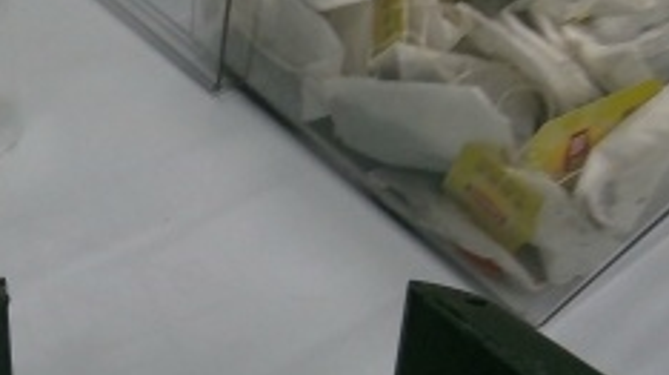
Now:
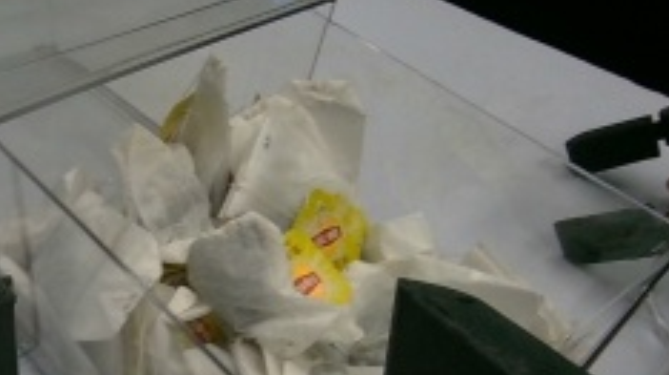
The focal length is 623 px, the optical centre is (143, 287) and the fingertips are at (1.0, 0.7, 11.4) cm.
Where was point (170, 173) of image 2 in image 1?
out of view
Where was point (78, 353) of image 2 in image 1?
[322, 28]
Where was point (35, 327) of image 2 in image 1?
[253, 35]
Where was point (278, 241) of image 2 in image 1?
out of view
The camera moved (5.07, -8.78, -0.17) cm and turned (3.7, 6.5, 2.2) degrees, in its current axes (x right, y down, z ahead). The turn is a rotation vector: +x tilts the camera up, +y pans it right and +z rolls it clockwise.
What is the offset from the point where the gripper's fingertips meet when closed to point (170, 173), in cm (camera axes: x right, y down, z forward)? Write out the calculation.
Same point in image 1: out of view, so can't triangulate
Depth ≈ 22.5 cm
Right of the camera = (x - centre x) × depth / focal length = (170 - 143) × 22.5 / 623 = 1.0 cm
Down from the camera = (y - centre y) × depth / focal length = (173 - 287) × 22.5 / 623 = -4.1 cm
From the fingertips = (right, down, depth) - fingertips = (1.0, -4.1, 22.5) - (1.0, 0.7, 11.4) = (0.0, -4.8, 11.1) cm
Between the fingers? no
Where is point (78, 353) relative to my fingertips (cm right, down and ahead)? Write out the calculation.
Same point in image 1: (322, 28)
Lens distortion: small
With the camera's turn undone = (322, 28) rotated by (-3.7, -6.5, -2.2) degrees = (236, 75)
Shift in y = 75 - 353 = -278 px
Pixels from centre = 75 - 287 = -212 px
Depth = (focal length × move down - pixels from centre × move ahead) / shift = (623 × (-8.78) - (-212) × (-0.17)) / (-278) = (-5469.94 - 36.04) / (-278) = -5505.98 / (-278) = 19.8 cm
Right of the camera = (x - centre x) × depth / focal length = (78 - 143) × 19.8 / 623 = -2.1 cm
Down from the camera = (y - centre y) × depth / focal length = (353 - 287) × 19.8 / 623 = 2.1 cm
From the fingertips = (right, down, depth) - fingertips = (-2.1, 2.1, 19.8) - (1.0, 0.7, 11.4) = (-3.1, 1.4, 8.4) cm
Between the fingers? no
